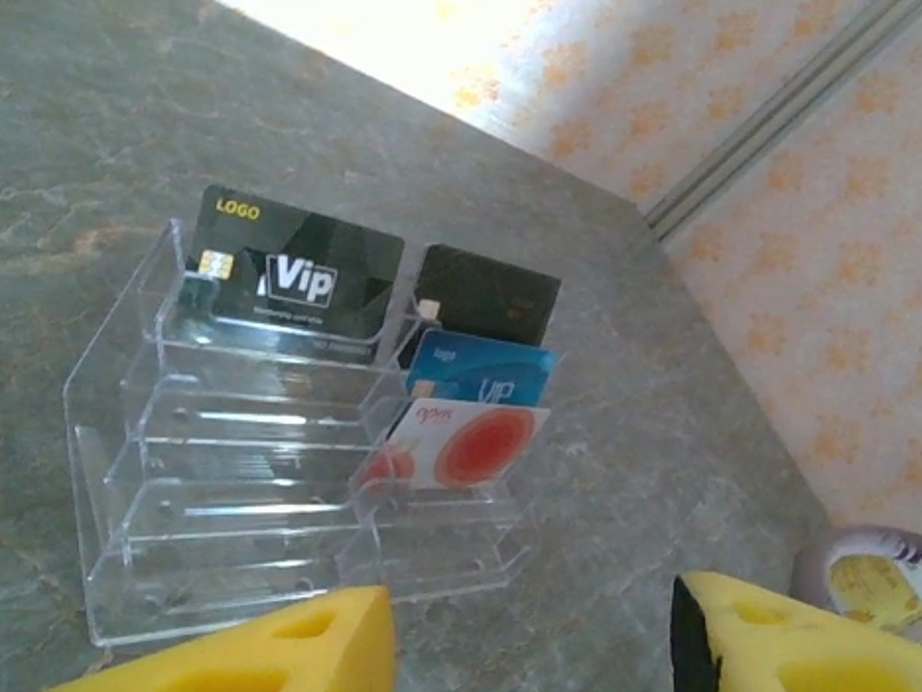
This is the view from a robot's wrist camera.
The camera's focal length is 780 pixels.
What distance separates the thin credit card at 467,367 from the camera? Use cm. About 34.3 centimeters.
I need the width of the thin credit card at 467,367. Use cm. About 2.9 centimeters.
